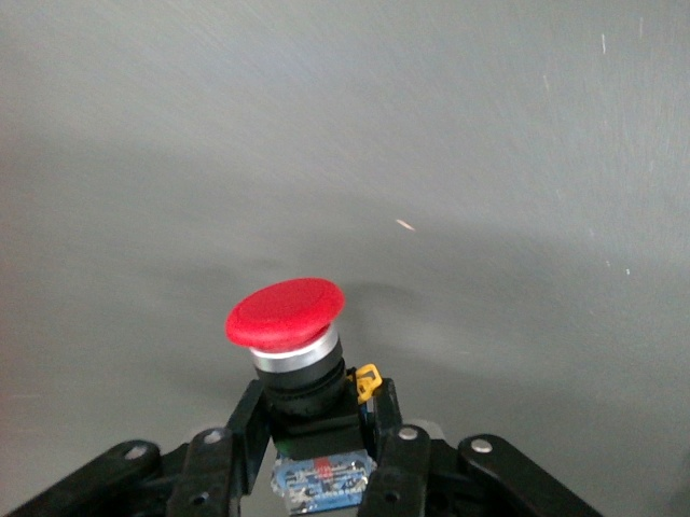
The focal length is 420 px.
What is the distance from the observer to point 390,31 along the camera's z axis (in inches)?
6.26

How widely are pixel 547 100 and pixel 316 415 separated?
14.8 cm

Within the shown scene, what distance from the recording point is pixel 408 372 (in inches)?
7.84

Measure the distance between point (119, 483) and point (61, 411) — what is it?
0.15m

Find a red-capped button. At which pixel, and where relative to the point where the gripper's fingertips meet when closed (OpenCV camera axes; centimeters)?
[286,315], offset (-0.9, -4.6, -3.2)

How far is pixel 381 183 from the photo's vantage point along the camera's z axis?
175mm

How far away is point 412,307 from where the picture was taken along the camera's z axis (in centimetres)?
19.0

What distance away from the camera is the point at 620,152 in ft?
0.56

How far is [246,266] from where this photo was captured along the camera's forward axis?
0.19 meters

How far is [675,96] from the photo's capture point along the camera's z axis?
0.16m

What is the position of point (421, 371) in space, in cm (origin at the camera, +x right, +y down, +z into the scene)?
(3.5, 5.1, 19.9)

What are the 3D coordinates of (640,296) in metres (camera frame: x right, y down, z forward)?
(0.131, 0.015, 0.186)

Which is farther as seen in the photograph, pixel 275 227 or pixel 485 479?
pixel 275 227

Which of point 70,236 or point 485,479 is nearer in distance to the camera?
point 485,479

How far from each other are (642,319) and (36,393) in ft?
0.96

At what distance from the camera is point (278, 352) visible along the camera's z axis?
130 mm

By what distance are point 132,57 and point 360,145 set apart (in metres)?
0.10

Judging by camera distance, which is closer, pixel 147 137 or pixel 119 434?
pixel 147 137
